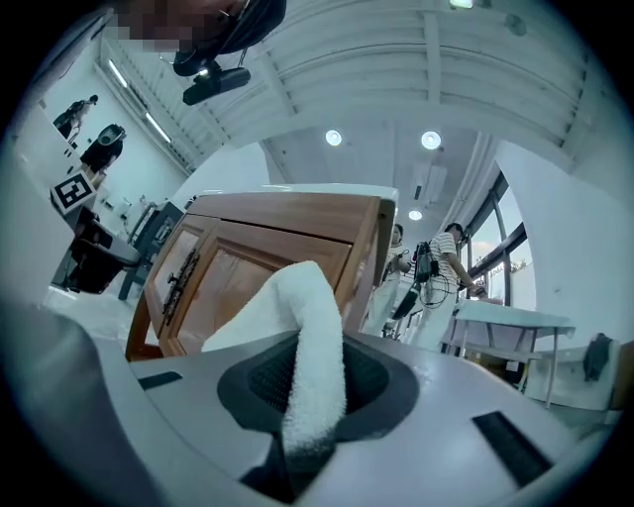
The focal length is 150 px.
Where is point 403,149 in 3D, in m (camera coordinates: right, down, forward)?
(2.451, -3.087, 3.520)

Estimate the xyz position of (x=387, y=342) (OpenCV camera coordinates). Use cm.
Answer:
(4.1, 5.4, 7.9)

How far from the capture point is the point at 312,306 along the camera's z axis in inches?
4.01

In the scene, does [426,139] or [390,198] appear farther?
[426,139]

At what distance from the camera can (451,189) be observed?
380.6 centimetres

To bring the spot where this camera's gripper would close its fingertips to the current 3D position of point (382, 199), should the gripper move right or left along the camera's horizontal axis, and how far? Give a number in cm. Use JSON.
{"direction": "right", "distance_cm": 8.5}

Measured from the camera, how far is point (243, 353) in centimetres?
6.5

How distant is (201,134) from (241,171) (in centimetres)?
174.2

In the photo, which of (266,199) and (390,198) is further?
(266,199)

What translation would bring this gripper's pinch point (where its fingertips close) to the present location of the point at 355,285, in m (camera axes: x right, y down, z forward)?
(0.041, -0.022, 0.034)

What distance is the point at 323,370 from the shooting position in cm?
7.4

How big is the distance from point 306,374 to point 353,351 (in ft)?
0.101

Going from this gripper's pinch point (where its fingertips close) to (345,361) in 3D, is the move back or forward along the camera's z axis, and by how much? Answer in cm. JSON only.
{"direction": "back", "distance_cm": 2.5}

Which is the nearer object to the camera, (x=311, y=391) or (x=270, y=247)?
(x=311, y=391)

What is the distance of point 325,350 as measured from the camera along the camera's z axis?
0.271ft

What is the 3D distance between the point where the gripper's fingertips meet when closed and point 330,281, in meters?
0.046

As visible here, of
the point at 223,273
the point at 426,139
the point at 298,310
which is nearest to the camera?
the point at 298,310

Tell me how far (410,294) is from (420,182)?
15.406 feet

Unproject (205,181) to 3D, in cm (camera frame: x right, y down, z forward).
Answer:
(-233.6, -146.8, 241.9)

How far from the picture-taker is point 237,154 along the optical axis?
2912 millimetres

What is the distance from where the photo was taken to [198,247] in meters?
0.251

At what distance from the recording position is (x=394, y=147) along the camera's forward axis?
3.585 m

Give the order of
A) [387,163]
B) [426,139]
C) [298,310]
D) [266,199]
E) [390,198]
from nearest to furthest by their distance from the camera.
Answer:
[298,310] → [390,198] → [266,199] → [426,139] → [387,163]

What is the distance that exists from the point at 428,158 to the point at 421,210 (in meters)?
2.132

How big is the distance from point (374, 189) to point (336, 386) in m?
0.208

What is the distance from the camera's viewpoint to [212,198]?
0.361 metres

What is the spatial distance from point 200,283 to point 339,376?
0.830ft
